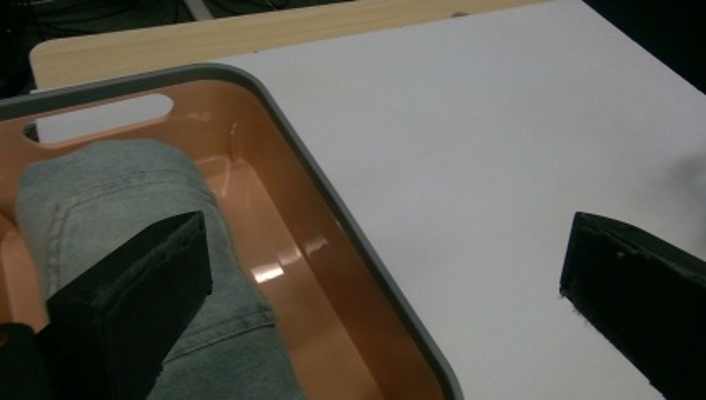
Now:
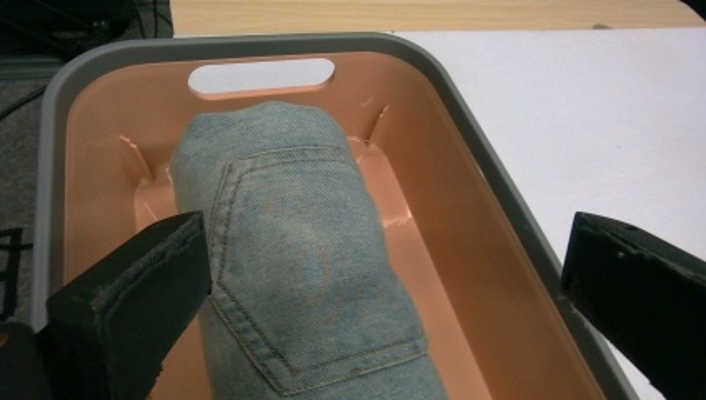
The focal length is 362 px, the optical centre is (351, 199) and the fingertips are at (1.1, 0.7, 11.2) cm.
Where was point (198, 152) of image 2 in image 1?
[31, 198]
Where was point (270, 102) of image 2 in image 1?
[96, 142]
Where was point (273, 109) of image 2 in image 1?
[99, 148]
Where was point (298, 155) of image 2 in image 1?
[123, 184]
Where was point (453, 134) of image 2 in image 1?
[281, 139]
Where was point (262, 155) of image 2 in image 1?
[87, 190]
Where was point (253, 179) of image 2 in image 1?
[79, 211]
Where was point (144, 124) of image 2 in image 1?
out of view
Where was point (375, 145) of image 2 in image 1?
[241, 159]
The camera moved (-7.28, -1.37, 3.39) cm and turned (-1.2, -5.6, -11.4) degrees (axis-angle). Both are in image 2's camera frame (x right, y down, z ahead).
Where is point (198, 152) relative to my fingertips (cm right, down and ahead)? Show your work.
Same point in image 1: (31, 198)
Lens distortion: small
With the camera's turn undone = (31, 198) rotated by (1.2, 5.6, 11.4) degrees = (95, 136)
Shift in x = 95 − 198 = -103 px
Pixels from centre = 95 − 351 = -256 px
Depth = (focal length × move right − pixels from centre × move ahead) / shift = (362 × (-7.28) − (-256) × 3.39) / (-103) = (-2635.36 − (-867.84)) / (-103) = -1767.52 / (-103) = 17.2 cm
Right of the camera = (x − centre x) × depth / focal length = (198 − 351) × 17.2 / 362 = -7.3 cm
Down from the camera = (y − centre y) × depth / focal length = (152 − 199) × 17.2 / 362 = -2.2 cm
From the fingertips = (right, down, depth) − fingertips = (-7.3, -2.2, 17.2) − (1.1, 0.7, 11.2) = (-8.4, -2.9, 6.0) cm
Would closing now pinch that exact spot? no
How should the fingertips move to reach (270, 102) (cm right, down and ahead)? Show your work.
Same point in image 1: (96, 142)
Lens distortion: small
With the camera's turn undone = (96, 142) rotated by (1.2, 5.6, 11.4) degrees = (160, 95)
Shift in x = 160 − 270 = -110 px
Pixels from centre = 160 − 351 = -191 px
Depth = (focal length × move right − pixels from centre × move ahead) / shift = (362 × (-7.28) − (-191) × 3.39) / (-110) = (-2635.36 − (-647.49)) / (-110) = -1987.87 / (-110) = 18.1 cm
Right of the camera = (x − centre x) × depth / focal length = (270 − 351) × 18.1 / 362 = -4.1 cm
Down from the camera = (y − centre y) × depth / focal length = (102 − 199) × 18.1 / 362 = -4.9 cm
From the fingertips = (right, down, depth) − fingertips = (-4.1, -4.9, 18.1) − (1.1, 0.7, 11.2) = (-5.2, -5.6, 6.9) cm
Would closing now pinch that exact spot? no
